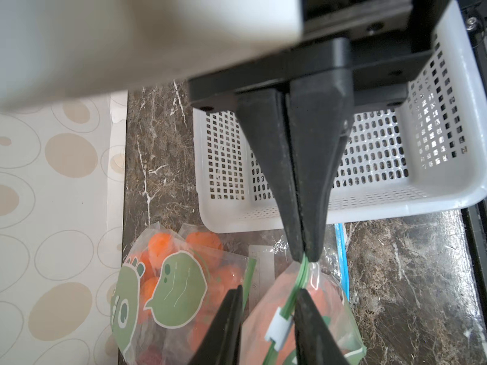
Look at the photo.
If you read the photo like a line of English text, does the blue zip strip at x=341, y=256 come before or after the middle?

after

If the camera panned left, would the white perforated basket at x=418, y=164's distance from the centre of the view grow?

yes

